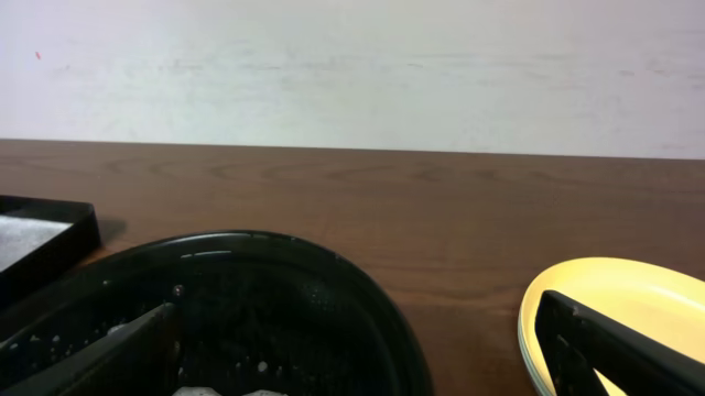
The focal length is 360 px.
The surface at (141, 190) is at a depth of 0.515 metres.
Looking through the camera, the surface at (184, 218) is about 0.448 metres away.
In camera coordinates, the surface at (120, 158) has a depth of 0.617 metres.
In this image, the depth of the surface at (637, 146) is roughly 0.554 metres.
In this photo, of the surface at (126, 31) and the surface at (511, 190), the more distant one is the surface at (126, 31).
